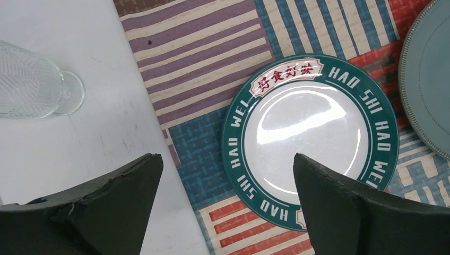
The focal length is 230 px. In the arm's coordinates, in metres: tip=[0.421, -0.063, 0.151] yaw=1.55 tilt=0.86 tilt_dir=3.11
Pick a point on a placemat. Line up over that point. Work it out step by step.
Placemat: at (204, 42)
Going straight down, the gripper lands at: (225, 144)
Offset right in the picture ≈ -0.027 m
Offset up in the picture ≈ 0.122 m
Picture right, in the arm's axes = (cos(yaw), sin(yaw)) = (cos(1.55), sin(1.55)) = (0.021, 1.000)
Picture up, in the arm's axes = (-sin(yaw), cos(yaw)) = (-1.000, 0.021)
Move = offset right * picture right + offset up * picture up = -0.027 * (0.021, 1.000) + 0.122 * (-1.000, 0.021) = (-0.123, -0.024) m
Goal = tip + move = (0.421, -0.063) + (-0.123, -0.024) = (0.298, -0.087) m
Distance to move = sqrt((-0.123)^2 + (-0.024)^2) = 0.125 m
Lined up already (within 0.02 m)? 0.125 >= 0.02, so no
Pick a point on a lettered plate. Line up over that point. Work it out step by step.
Lettered plate: at (311, 107)
Going straight down, the gripper lands at: (225, 144)
Offset right in the picture ≈ 0.102 m
Offset up in the picture ≈ 0.043 m
Picture right, in the arm's axes = (cos(yaw), sin(yaw)) = (cos(1.55), sin(1.55)) = (0.021, 1.000)
Picture up, in the arm's axes = (-sin(yaw), cos(yaw)) = (-1.000, 0.021)
Move = offset right * picture right + offset up * picture up = 0.102 * (0.021, 1.000) + 0.043 * (-1.000, 0.021) = (-0.041, 0.103) m
Goal = tip + move = (0.421, -0.063) + (-0.041, 0.103) = (0.380, 0.040) m
Distance to move = sqrt((-0.041)^2 + 0.103^2) = 0.111 m
Lined up already (within 0.02 m)? 0.111 >= 0.02, so no
